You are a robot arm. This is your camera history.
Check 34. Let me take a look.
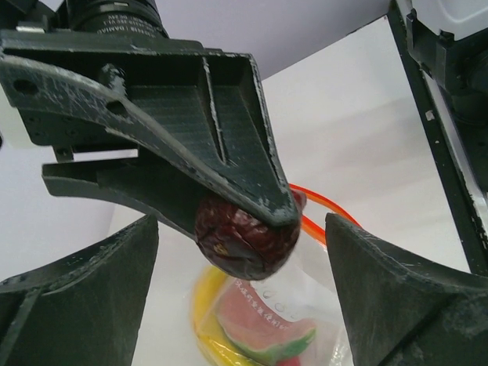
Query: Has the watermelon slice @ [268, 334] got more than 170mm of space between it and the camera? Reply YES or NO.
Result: YES
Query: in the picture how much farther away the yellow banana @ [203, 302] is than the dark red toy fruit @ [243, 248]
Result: about 258mm
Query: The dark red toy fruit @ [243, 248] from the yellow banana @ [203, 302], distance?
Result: about 291mm
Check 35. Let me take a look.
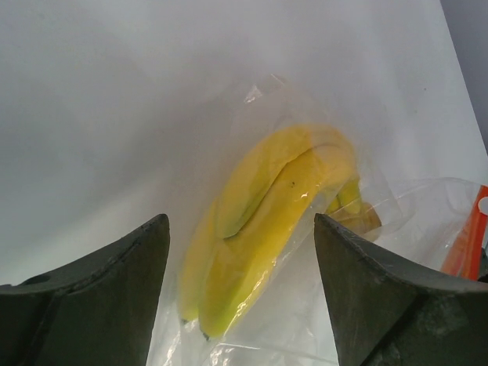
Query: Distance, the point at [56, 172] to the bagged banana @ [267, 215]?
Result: about 117mm
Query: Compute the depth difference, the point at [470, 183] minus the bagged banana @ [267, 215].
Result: about 316mm
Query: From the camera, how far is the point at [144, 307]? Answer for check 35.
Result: about 111mm
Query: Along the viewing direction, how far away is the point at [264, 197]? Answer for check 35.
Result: about 167mm
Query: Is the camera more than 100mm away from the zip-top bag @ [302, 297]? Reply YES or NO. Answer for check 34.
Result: YES
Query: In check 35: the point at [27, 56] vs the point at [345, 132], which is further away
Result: the point at [345, 132]
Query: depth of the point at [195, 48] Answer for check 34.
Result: about 144mm
